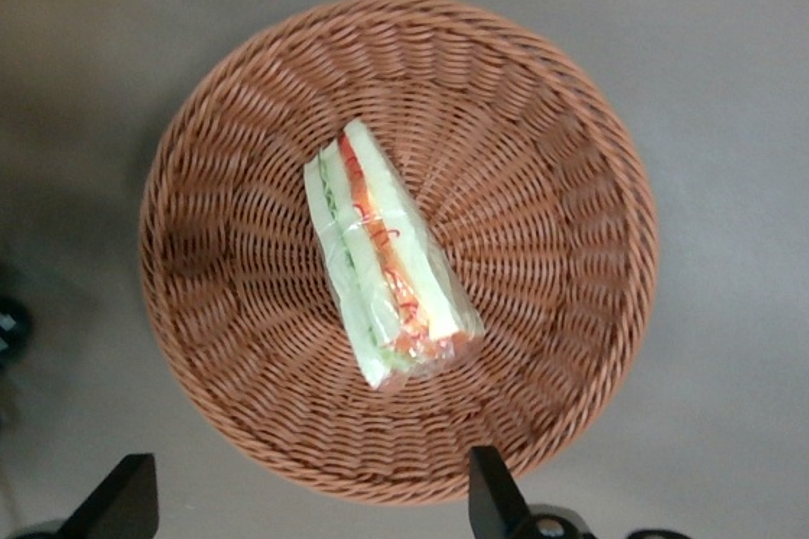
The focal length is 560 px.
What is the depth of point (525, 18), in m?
0.34
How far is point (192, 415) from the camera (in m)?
0.41
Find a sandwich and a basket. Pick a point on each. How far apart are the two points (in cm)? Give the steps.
Sandwich: pixel (384, 260), depth ≈ 26.6 cm
Basket: pixel (234, 387), depth ≈ 35.6 cm
Gap across the image ≈ 12.6 cm
Depth gap = 35.6 − 26.6 = 9.0 cm
Total distance = √(gap across the image² + depth gap²) = √(12.6² + 9.0²) = 15.5 cm
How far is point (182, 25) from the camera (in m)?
0.35
